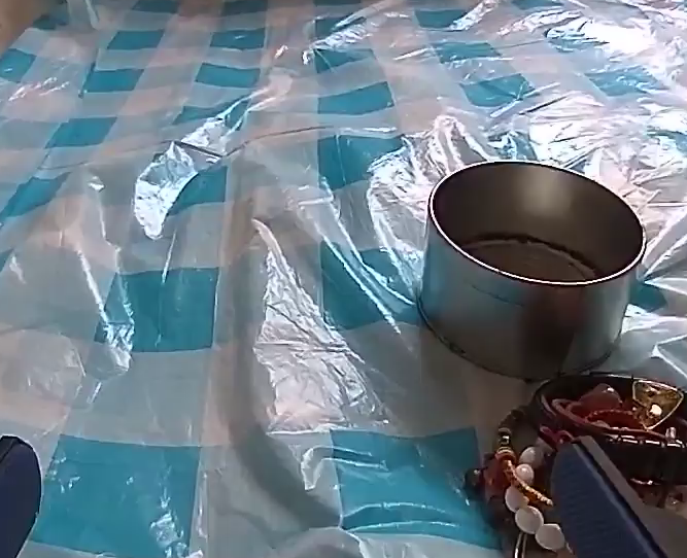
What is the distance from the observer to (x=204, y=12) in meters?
0.710

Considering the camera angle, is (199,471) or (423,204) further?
(423,204)

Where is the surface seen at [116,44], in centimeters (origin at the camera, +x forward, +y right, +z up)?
(61.6, -23.9, 25.1)

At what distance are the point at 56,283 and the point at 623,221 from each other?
0.274 meters

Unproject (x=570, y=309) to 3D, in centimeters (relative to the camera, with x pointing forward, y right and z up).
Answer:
(23.3, 8.7, -1.2)

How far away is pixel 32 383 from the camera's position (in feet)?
0.796

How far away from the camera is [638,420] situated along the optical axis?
8.32 inches

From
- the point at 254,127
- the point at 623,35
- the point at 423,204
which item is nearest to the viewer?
the point at 423,204

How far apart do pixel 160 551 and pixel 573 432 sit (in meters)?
0.143

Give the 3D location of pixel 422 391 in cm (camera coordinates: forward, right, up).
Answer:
(25.0, 3.2, -4.5)

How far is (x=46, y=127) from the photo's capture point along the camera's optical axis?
45.2 cm

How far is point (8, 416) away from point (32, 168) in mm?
228

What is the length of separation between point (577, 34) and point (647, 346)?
40.9 centimetres

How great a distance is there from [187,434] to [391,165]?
0.205 metres

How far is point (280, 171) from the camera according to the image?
1.222 feet

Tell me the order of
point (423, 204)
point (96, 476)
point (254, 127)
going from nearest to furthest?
point (96, 476) < point (423, 204) < point (254, 127)

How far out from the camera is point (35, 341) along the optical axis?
0.857ft

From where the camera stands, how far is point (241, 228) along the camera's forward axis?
0.335 metres

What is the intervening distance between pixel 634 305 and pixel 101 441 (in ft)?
0.806

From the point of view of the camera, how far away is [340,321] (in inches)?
10.98

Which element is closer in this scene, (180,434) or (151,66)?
(180,434)

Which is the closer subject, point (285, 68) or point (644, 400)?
point (644, 400)

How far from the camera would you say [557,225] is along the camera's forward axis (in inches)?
12.02
